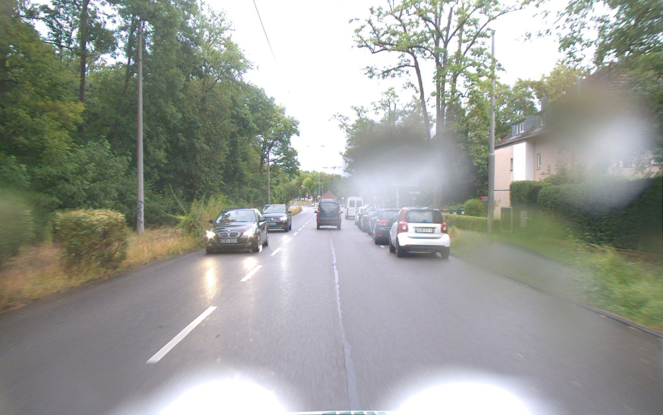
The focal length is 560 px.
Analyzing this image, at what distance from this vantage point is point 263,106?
73.6 m

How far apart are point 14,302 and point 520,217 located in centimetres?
2157

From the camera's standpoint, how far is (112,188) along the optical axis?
26.5 meters

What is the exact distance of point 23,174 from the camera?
20716 mm

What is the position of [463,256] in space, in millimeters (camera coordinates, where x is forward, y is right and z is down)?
(17294, 3929, 1554)

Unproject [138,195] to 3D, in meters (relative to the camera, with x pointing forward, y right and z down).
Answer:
(29.67, -10.55, -0.41)

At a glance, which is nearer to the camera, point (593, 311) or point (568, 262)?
point (593, 311)

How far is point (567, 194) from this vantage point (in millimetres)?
20144

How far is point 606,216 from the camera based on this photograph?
17.4 m

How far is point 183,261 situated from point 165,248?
7.13 feet

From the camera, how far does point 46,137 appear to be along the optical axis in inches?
903

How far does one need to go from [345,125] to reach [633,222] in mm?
45593

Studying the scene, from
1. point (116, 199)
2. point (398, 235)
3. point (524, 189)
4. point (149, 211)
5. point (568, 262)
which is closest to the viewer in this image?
point (568, 262)

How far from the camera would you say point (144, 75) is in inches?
1368

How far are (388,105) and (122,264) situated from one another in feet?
134

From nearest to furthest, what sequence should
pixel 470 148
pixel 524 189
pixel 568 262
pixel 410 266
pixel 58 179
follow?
pixel 568 262
pixel 410 266
pixel 58 179
pixel 524 189
pixel 470 148

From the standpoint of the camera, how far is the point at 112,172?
2664 cm

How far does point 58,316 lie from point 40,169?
1723 centimetres

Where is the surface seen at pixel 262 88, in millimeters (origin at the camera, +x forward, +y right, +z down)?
(76474, -10136, -15155)

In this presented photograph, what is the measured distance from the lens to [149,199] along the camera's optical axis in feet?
100.0

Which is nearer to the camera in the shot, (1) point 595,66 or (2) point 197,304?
(2) point 197,304

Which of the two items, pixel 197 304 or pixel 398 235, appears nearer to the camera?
pixel 197 304

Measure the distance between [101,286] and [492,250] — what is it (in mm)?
9977
